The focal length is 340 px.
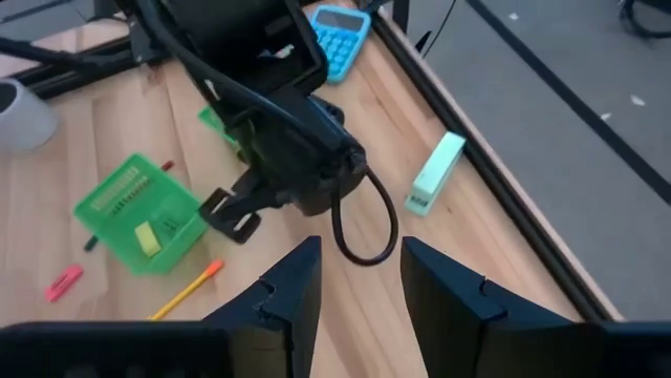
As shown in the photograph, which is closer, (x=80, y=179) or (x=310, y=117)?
(x=310, y=117)

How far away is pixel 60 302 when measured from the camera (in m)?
0.449

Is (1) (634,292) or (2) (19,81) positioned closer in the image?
(2) (19,81)

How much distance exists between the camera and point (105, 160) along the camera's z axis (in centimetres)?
55.0

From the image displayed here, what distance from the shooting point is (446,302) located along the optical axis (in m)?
0.074

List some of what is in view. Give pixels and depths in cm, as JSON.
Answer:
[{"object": "small yellow eraser", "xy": [146, 239], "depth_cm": 46.9}, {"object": "teal-and-white block", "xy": [435, 173], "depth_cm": 42.8}]

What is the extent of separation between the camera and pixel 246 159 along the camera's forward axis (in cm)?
31.4

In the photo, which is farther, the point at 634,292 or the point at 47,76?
the point at 634,292

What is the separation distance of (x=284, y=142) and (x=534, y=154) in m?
1.493

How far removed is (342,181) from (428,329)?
0.500 feet

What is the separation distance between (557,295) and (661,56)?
189.9 centimetres

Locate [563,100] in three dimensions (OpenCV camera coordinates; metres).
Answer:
(1.055, -0.412, 1.527)

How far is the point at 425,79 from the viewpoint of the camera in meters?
0.547

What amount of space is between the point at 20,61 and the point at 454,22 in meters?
1.847

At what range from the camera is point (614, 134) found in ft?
4.667

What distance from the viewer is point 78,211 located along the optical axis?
445mm

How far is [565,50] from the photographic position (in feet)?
5.437

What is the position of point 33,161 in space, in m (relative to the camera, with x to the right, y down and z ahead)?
(-0.499, -0.050, 0.563)
